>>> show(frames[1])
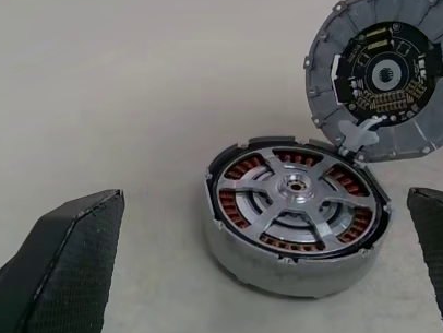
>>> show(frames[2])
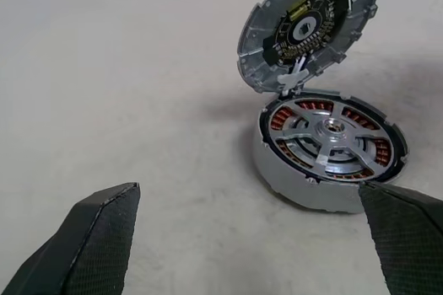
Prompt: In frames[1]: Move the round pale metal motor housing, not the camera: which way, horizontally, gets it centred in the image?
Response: left

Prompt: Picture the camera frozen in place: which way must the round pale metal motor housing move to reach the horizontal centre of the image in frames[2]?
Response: left

